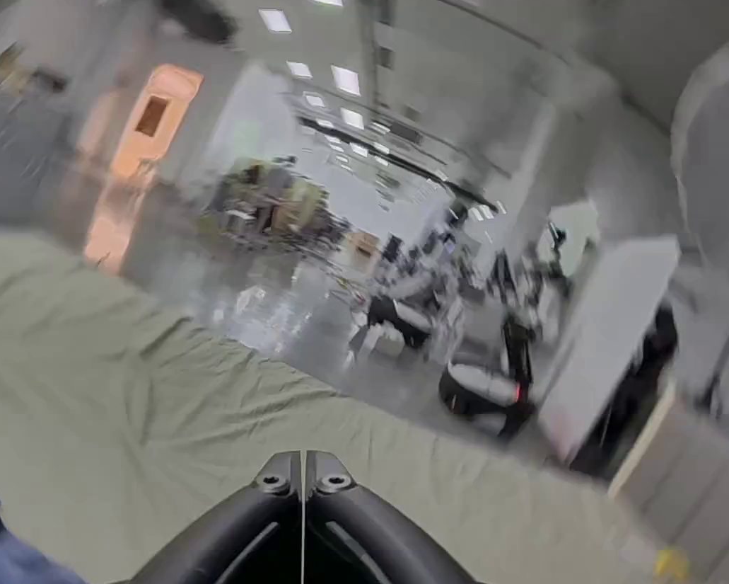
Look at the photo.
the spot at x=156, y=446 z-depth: 0.48 m
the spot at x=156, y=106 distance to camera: 6.30 m
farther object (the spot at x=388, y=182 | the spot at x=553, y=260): The spot at x=388, y=182
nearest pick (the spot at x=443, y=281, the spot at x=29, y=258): The spot at x=29, y=258
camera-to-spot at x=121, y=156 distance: 6.45 m
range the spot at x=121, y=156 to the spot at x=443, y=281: 6.37 m
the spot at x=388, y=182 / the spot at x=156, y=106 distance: 4.58 m
